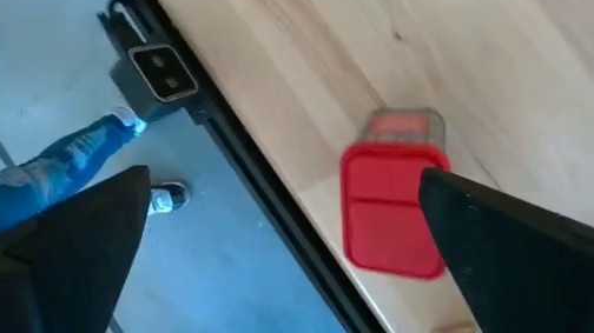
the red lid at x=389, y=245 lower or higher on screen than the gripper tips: lower
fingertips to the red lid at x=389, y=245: right 53 mm / down 63 mm / forward 50 mm
